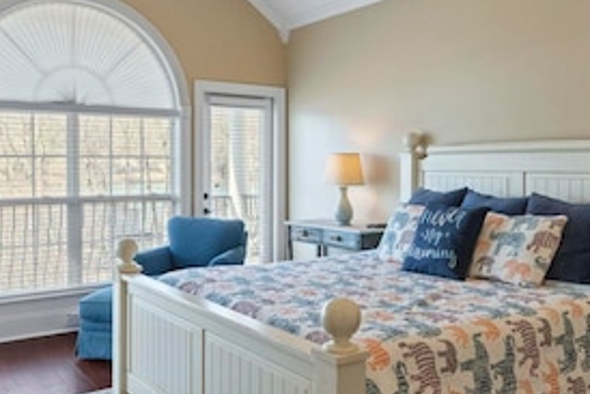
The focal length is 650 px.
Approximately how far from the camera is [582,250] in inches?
125

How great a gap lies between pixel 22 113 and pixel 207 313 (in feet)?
10.0

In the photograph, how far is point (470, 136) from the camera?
14.4 ft

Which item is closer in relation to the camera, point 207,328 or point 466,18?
point 207,328

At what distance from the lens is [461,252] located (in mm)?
3280

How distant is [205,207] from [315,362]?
12.8 feet

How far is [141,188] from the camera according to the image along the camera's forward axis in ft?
18.2

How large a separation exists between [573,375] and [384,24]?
321 cm

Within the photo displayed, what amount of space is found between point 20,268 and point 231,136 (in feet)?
6.79

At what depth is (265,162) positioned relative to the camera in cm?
621

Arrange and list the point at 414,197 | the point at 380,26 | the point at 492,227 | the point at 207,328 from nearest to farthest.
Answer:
the point at 207,328
the point at 492,227
the point at 414,197
the point at 380,26

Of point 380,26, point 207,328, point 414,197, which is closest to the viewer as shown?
point 207,328

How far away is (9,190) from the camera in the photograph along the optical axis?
499cm

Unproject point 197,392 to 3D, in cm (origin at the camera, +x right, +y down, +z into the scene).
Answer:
(-41, 83, 286)

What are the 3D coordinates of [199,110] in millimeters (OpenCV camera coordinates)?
(-822, -755, 5682)

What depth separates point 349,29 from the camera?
5426 millimetres

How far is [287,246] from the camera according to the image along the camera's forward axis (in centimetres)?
618

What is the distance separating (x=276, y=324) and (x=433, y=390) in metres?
0.61

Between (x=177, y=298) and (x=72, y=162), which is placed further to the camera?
(x=72, y=162)

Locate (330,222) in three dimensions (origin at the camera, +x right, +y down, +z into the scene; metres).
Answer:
(0.29, 0.20, 5.28)

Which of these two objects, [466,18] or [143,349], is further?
[466,18]

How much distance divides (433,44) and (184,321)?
9.19 feet

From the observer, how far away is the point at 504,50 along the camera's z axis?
13.5 ft
